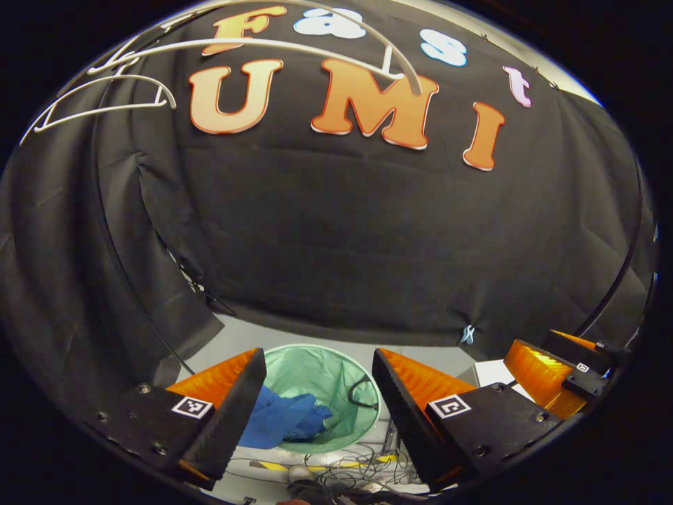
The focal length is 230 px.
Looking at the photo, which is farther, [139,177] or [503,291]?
[503,291]

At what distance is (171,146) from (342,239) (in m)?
0.745

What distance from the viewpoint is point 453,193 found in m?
0.682

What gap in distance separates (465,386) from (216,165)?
2.651 ft

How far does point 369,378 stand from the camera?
1.616ft

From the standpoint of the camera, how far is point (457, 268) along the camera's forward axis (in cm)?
87.9

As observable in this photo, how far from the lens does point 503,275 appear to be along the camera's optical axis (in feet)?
2.767

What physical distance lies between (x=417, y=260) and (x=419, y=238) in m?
0.115

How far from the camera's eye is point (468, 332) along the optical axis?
1.086 meters

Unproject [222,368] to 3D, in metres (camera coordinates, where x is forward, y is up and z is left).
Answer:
(0.109, -0.083, 0.070)

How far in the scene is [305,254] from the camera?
0.823 m

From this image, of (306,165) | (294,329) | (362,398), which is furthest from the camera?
(294,329)

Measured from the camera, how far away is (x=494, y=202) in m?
0.677

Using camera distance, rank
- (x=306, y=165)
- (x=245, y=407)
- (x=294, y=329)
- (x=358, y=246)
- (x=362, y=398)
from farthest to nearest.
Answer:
(x=294, y=329) > (x=358, y=246) > (x=306, y=165) > (x=362, y=398) > (x=245, y=407)

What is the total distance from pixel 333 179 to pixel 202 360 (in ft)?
3.142

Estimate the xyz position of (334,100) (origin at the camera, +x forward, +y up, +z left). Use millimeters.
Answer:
(492, 482, -2)

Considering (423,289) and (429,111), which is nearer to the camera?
(429,111)

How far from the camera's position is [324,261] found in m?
0.842

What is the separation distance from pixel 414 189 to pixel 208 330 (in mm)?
1085

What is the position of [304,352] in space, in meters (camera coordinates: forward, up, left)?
(0.542, -0.304, 0.082)

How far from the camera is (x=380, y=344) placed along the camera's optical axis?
3.525ft

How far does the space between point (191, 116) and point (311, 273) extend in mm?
803

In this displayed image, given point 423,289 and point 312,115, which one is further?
point 423,289
